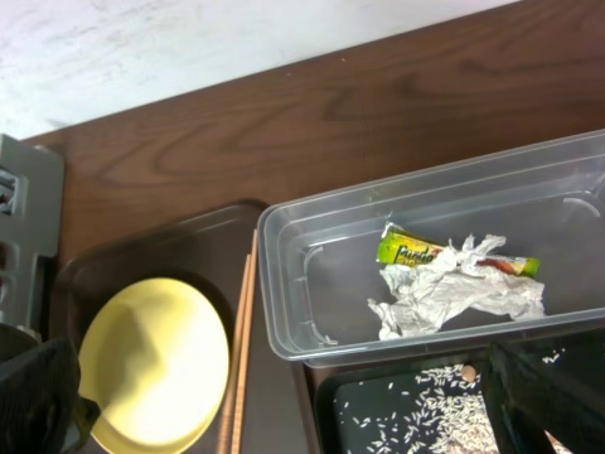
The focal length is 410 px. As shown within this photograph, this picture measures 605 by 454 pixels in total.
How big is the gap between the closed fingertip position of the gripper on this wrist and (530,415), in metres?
0.05

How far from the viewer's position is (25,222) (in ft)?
1.61

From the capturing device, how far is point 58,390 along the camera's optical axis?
88 mm

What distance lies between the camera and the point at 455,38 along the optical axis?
1.635 ft

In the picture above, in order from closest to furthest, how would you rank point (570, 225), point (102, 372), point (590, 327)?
point (590, 327)
point (570, 225)
point (102, 372)

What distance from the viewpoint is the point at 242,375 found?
0.41m

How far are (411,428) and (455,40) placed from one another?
1.407 ft

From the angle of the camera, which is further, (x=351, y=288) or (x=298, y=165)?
(x=298, y=165)

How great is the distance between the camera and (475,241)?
409 millimetres

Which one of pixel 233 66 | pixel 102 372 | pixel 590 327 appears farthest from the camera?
pixel 233 66

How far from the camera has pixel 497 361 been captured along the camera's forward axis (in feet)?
0.29

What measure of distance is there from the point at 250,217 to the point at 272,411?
0.21 metres

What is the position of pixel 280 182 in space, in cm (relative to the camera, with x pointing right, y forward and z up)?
(-2.7, 48.7, 5.3)

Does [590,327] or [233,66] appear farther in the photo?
[233,66]

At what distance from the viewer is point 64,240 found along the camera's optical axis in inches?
21.04

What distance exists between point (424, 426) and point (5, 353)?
1.103 feet

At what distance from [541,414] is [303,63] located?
530 millimetres

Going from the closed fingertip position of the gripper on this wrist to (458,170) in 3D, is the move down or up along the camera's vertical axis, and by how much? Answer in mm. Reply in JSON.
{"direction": "up", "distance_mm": 84}

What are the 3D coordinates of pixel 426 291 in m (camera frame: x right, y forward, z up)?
(0.112, 0.382, -0.059)

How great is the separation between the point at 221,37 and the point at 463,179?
13.02 inches

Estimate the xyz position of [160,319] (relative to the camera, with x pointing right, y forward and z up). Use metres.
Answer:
(-0.162, 0.456, -0.106)

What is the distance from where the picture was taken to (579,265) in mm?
384

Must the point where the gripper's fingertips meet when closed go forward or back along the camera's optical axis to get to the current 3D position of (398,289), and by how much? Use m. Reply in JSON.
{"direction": "forward", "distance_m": 0.300}

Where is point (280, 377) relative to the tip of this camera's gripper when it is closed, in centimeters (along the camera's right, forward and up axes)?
(-1.6, 31.1, -11.5)

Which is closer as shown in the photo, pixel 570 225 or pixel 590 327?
pixel 590 327

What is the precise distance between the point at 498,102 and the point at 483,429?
32.9 cm

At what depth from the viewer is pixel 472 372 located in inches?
14.71
